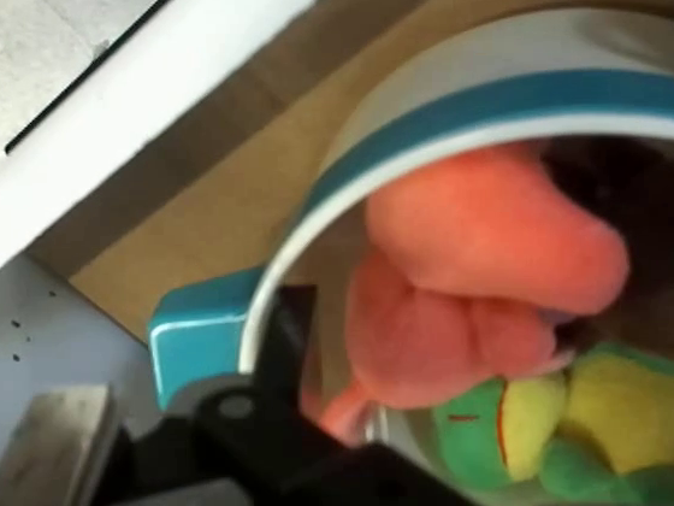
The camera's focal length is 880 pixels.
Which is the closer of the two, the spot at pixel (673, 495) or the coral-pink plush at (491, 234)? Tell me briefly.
Going with the coral-pink plush at (491, 234).
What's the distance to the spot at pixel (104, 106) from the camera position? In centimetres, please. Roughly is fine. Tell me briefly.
About 13 cm from the camera.
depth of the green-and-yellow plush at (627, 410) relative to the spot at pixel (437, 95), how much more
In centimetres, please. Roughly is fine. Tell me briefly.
5 cm more distance.
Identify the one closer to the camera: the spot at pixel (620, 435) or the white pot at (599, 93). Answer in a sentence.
The white pot at (599, 93) is in front.
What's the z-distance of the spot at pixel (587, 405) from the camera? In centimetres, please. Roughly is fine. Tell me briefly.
About 20 cm.
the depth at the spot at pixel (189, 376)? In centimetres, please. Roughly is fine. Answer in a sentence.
I'd estimate 18 cm.
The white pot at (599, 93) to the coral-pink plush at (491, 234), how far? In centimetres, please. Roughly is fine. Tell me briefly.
Approximately 3 cm.
